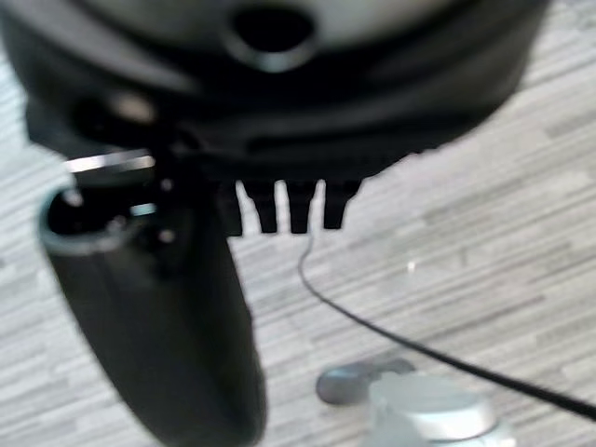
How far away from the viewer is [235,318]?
0.075m

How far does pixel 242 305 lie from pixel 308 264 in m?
0.584

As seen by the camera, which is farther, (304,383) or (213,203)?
(304,383)

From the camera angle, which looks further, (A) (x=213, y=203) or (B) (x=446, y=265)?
(B) (x=446, y=265)

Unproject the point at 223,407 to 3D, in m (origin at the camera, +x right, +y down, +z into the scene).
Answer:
(-0.020, 0.048, 0.077)

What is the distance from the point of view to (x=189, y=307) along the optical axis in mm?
60

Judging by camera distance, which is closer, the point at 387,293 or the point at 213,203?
the point at 213,203

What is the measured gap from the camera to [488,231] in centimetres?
60.8

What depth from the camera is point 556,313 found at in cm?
55.9

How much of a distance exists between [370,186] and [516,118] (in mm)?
366

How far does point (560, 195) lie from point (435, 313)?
370 millimetres

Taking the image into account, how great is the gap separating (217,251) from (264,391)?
5.6 centimetres

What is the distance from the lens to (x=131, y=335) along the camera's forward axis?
2.32 inches

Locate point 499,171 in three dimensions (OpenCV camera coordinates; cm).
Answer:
(45.5, -13.7, 62.7)

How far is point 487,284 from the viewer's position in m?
0.589

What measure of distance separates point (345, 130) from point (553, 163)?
798mm

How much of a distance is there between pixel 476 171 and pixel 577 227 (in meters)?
0.228

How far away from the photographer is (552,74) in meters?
0.646

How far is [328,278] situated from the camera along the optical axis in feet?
2.113

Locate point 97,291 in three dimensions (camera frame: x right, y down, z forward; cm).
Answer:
(-3.8, 1.1, 5.4)

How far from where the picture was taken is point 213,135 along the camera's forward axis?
5.2 centimetres
